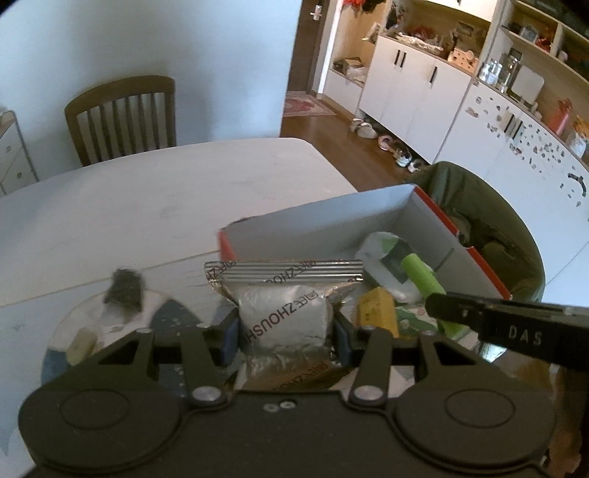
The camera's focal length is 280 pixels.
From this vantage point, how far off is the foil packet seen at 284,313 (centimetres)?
Around 12.1 centimetres.
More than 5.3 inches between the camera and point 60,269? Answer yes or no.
Yes
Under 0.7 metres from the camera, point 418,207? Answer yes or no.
Yes
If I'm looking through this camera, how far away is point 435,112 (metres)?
1.518 metres, roughly.
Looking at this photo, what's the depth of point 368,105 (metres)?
The camera is 2.059 metres from point 368,105.
